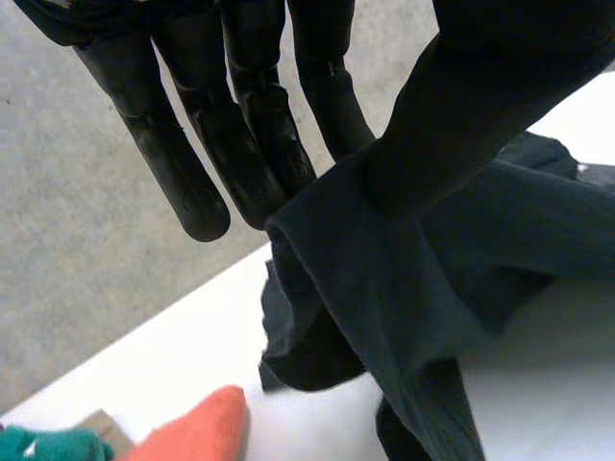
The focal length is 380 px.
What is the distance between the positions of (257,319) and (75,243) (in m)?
0.317

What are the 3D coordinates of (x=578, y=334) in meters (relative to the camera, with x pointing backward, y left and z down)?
(-0.264, -0.191, 0.071)

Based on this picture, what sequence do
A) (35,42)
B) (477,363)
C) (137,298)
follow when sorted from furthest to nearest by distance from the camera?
(137,298)
(35,42)
(477,363)

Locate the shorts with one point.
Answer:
[404, 289]

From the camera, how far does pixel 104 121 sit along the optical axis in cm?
55.8

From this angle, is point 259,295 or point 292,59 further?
point 292,59

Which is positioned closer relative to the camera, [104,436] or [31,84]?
[104,436]

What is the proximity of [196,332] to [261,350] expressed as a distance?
0.482ft

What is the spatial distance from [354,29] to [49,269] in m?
0.666

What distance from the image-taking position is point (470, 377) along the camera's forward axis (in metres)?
0.269

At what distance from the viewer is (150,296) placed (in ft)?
2.082

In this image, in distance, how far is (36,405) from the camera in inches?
21.50

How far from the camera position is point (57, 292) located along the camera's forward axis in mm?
571

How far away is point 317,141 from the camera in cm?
72.1

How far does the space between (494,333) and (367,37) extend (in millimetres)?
635

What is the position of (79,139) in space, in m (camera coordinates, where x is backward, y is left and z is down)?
(-0.548, 0.335, -0.138)

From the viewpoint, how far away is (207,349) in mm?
472

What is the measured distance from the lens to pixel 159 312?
645 millimetres
